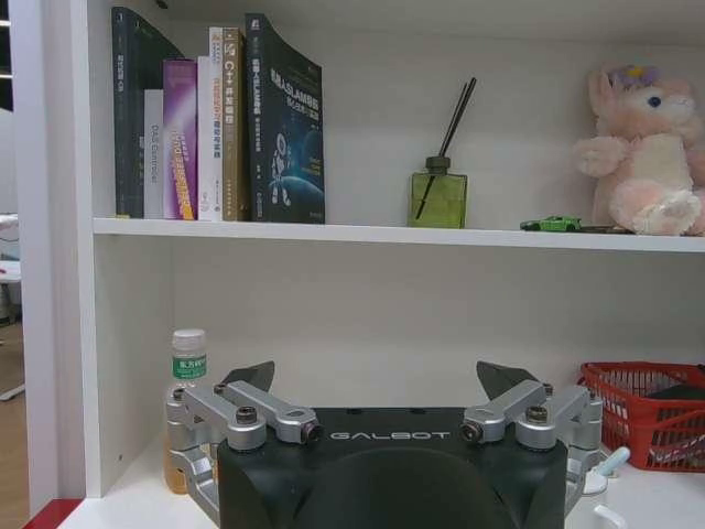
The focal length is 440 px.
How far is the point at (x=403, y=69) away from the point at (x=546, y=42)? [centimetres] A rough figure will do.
24 cm
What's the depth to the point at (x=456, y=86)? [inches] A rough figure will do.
28 in
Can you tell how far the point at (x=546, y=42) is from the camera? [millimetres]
717 mm
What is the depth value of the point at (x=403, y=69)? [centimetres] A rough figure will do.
72 cm
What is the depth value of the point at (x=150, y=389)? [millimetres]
668 mm
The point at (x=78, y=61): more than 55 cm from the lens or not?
No
